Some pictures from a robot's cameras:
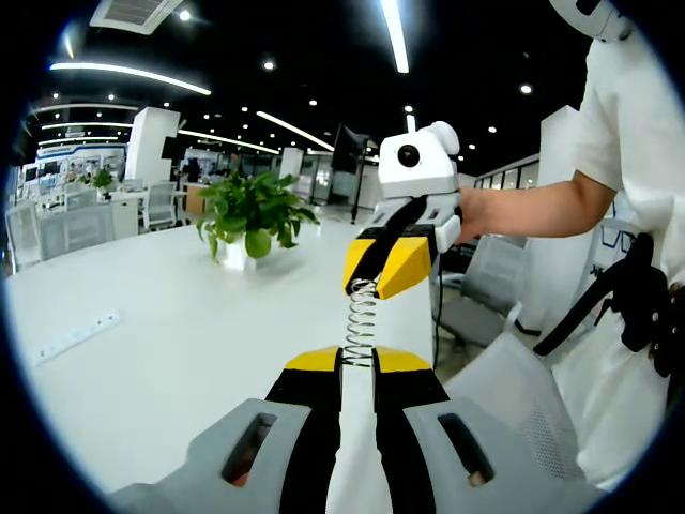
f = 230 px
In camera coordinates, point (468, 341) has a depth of 105.8 cm.
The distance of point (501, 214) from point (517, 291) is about 152.3 cm.
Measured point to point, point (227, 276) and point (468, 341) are 118.4 cm apart.
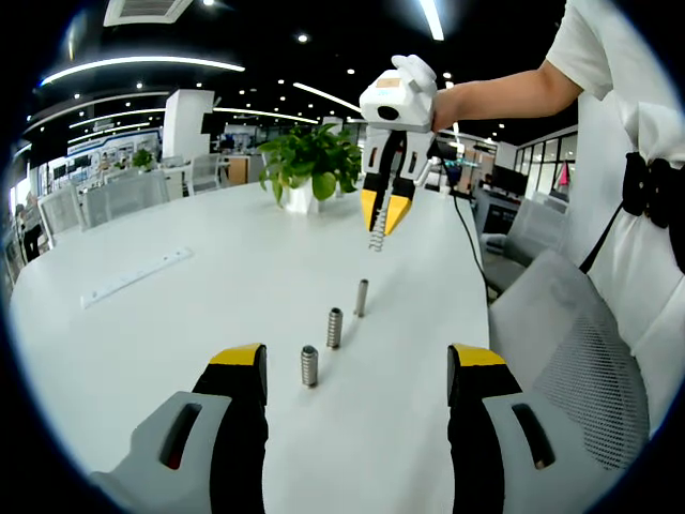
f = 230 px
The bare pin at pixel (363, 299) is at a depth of 30.2 cm.
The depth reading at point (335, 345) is 25.5 cm.
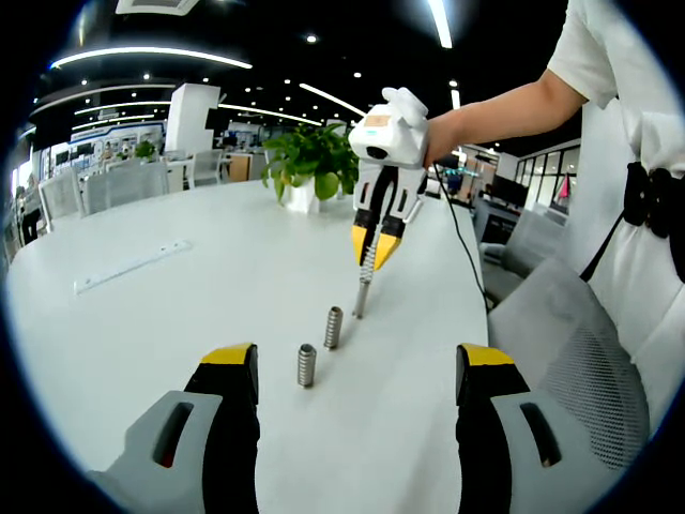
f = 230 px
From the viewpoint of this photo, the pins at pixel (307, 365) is 17.8 cm away.
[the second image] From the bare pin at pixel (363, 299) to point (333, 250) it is 22.1 cm.
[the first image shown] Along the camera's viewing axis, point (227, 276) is 57.1 cm out.
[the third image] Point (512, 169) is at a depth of 486.7 cm.
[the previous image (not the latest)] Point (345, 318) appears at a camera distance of 30.9 cm.
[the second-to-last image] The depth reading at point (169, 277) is 31.7 cm.
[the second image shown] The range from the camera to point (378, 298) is 36.1 cm.
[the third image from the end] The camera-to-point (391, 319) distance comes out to 53.3 cm.
